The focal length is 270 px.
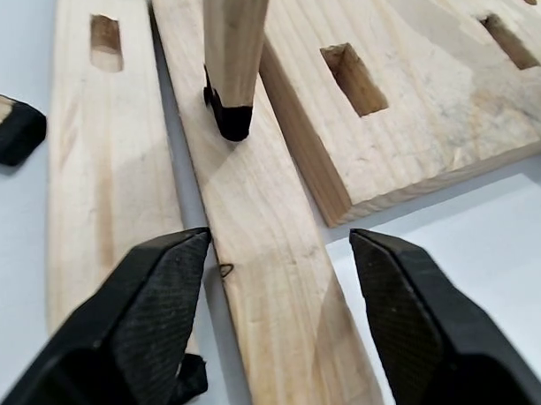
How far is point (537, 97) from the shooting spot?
13.4cm

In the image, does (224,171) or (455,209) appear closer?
(224,171)

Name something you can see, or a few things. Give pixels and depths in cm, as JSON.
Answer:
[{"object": "pale wooden leg", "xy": [270, 296], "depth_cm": 8.9}, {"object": "short black-tipped crossbar", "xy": [231, 58], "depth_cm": 7.5}]

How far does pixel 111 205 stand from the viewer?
0.099m

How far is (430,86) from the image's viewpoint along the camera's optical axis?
130 mm

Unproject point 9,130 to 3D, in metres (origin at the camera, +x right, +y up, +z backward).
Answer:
(-0.105, 0.029, -0.111)

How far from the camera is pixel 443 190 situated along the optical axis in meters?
0.128

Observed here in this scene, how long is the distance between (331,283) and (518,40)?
0.598ft

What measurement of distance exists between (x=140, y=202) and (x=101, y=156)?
2.5 centimetres

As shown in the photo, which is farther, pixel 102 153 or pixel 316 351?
pixel 102 153

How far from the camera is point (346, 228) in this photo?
4.69 inches

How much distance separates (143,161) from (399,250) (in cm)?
9.7

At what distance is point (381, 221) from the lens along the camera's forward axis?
0.120 m

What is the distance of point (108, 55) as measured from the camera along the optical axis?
5.20 inches

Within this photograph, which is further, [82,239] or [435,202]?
[435,202]

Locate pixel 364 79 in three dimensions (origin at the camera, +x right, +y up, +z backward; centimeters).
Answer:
(4.5, 5.9, -13.2)

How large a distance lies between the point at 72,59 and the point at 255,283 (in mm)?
124

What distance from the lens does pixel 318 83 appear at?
12.5 cm
